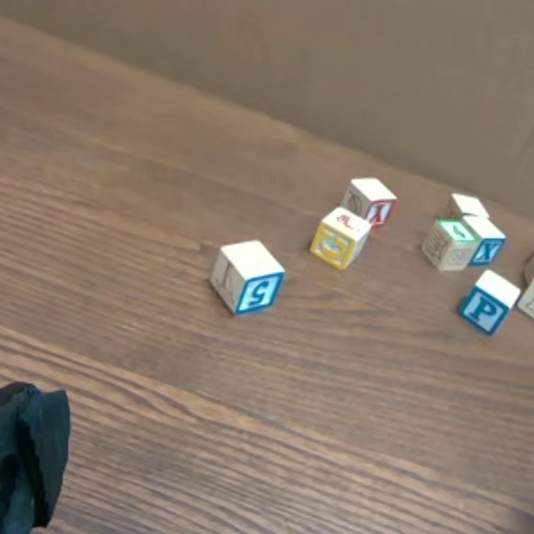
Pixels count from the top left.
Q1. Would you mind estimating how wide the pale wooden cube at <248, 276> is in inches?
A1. 1.5

